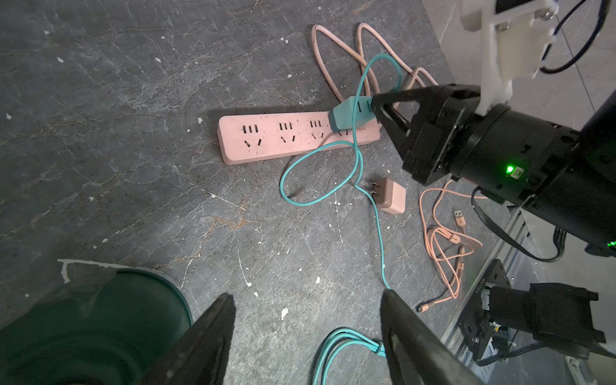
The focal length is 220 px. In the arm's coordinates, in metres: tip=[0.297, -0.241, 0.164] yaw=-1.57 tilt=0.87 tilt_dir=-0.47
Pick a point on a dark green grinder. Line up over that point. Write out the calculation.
Dark green grinder: pixel (93, 316)
Spot straight below the gripper: (237, 274)
Offset right in the picture ≈ -0.081 m
Offset up in the picture ≈ -0.003 m
Picture right, in the arm's axes = (cos(yaw), sin(yaw)) = (cos(-1.57), sin(-1.57)) = (0.001, -1.000)
Picture up, in the arm's axes = (-sin(yaw), cos(yaw)) = (1.000, 0.001)
Move = offset right · picture right + offset up · picture up = -0.081 · (0.001, -1.000) + (-0.003) · (1.000, 0.001) = (-0.003, 0.081) m
Target = tip + move = (0.297, -0.241) + (-0.003, 0.081) = (0.294, -0.160) m
Length of the move = √((-0.003)² + 0.081²) = 0.081 m
Lined up before the move (within 0.02 m)? 0.081 ≥ 0.02, so no
